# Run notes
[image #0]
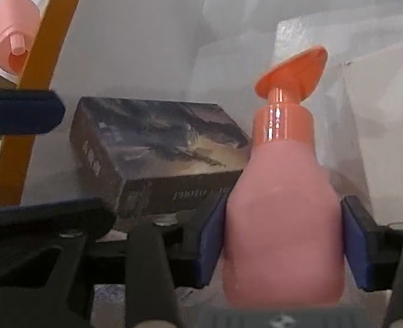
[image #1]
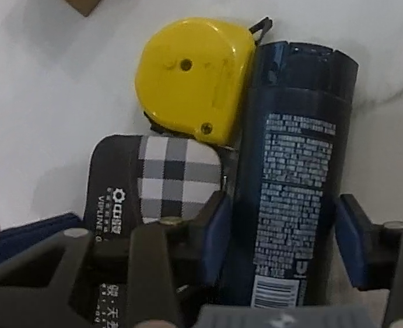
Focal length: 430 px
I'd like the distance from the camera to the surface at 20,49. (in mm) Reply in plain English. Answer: The camera is 236 millimetres from the surface at 20,49.
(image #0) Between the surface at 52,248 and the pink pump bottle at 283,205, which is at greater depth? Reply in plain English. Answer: I think the pink pump bottle at 283,205.
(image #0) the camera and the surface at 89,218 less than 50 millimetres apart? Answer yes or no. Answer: No.
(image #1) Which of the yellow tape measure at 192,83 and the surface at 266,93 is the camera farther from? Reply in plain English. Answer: I think the yellow tape measure at 192,83.
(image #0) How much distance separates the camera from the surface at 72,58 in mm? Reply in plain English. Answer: Looks like 208 millimetres.
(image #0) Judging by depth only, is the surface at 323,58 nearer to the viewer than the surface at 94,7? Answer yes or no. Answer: Yes.
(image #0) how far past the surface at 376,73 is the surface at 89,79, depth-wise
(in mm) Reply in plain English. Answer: It's 34 millimetres farther away.
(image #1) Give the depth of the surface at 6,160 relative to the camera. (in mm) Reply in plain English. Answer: 231 millimetres.
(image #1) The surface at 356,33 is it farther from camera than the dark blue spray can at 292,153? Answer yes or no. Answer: Yes.
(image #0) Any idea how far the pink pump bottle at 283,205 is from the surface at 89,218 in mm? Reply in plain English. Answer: approx 57 millimetres
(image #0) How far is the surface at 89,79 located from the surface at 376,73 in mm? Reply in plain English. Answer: My estimate is 141 millimetres.
